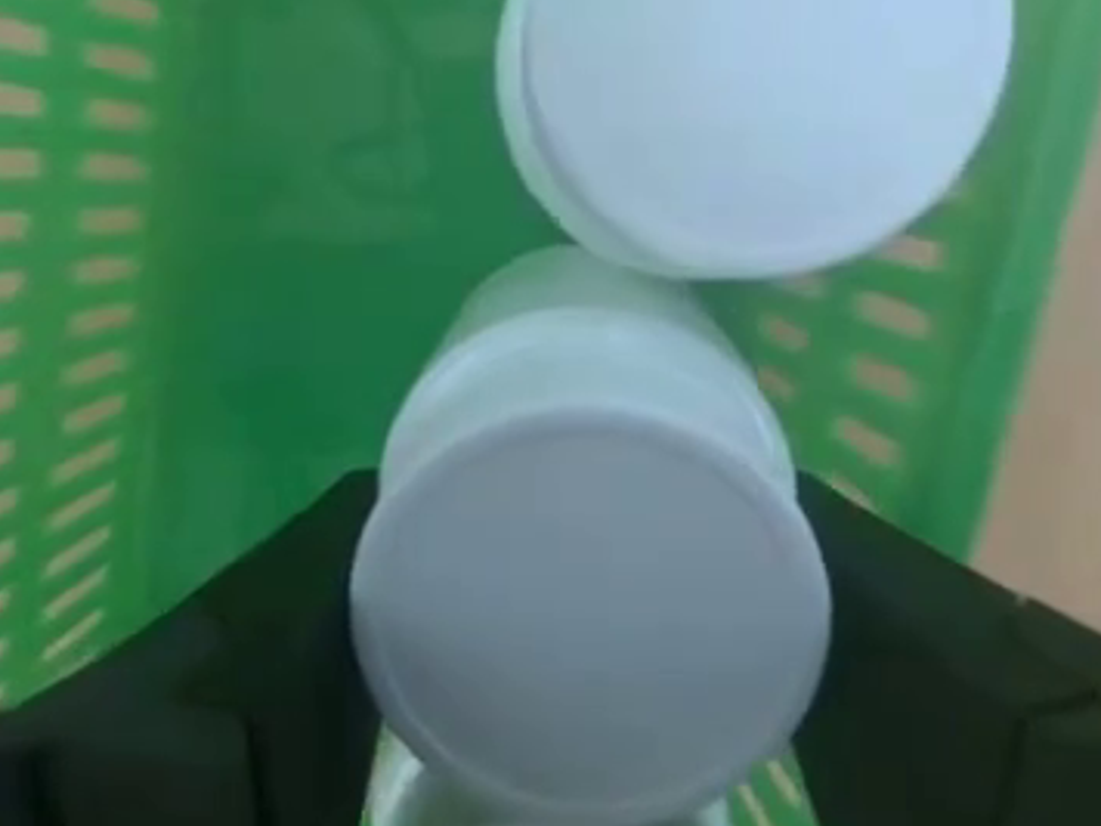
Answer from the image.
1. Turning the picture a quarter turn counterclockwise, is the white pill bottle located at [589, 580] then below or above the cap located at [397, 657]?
above
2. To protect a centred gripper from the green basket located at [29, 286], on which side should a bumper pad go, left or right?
left
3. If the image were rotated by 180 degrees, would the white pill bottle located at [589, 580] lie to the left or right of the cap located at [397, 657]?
left
